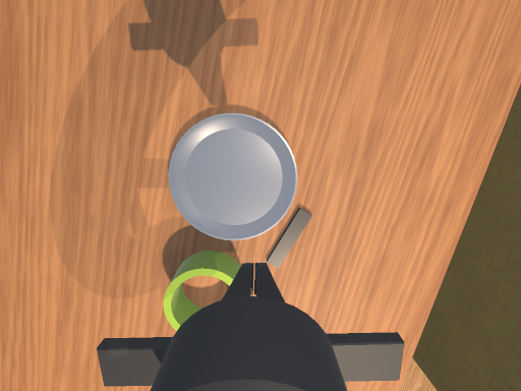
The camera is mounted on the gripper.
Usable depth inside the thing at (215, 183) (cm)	0.9 centimeters
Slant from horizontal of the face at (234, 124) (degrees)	29°
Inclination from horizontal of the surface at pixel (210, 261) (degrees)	90°
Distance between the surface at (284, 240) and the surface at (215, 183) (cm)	11.2 centimeters
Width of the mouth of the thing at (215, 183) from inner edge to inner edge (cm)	14.7 centimeters
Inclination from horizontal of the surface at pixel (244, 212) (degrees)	0°
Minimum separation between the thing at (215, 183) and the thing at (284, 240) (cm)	1.4 centimeters
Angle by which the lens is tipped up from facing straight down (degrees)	12°
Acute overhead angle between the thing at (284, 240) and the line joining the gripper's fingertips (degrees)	59°
